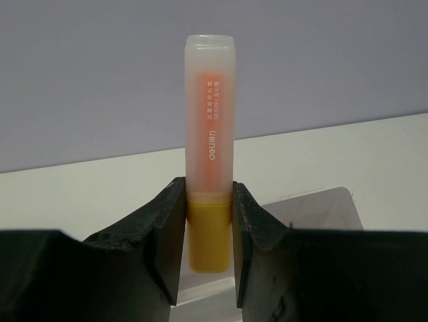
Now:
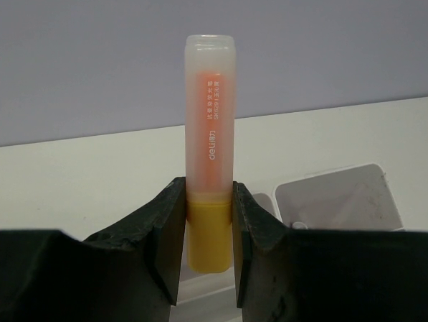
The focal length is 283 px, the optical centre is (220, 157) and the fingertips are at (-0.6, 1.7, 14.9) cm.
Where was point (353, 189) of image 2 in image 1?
[328, 208]
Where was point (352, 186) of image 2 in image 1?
[327, 205]
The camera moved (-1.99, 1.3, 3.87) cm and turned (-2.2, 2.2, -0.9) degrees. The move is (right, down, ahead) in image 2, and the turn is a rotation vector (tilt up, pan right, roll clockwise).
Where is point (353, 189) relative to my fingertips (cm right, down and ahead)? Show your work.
Same point in image 1: (328, 208)
Lens distortion: small
Corrected for the turn = (328, 208) rotated by (2.2, -2.2, 0.9) degrees = (314, 198)
Disparity in x = 314 - 353 = -39 px
Pixels from centre = 314 - 220 = 94 px
Depth = (focal length * move right - pixels from centre * move ahead) / disparity = (283 * (-1.99) - 94 * 3.87) / (-39) = (-563.17 - 363.78) / (-39) = -926.95 / (-39) = 23.8 cm
Right of the camera = (x - centre x) * depth / focal length = (353 - 220) * 23.8 / 283 = 11.2 cm
Down from the camera = (y - centre y) * depth / focal length = (189 - 157) * 23.8 / 283 = 2.7 cm
From the fingertips = (right, down, depth) - fingertips = (11.2, 2.7, 23.8) - (-0.6, 1.7, 14.9) = (11.8, 1.0, 8.9) cm
Is that point where the fingertips would close? no
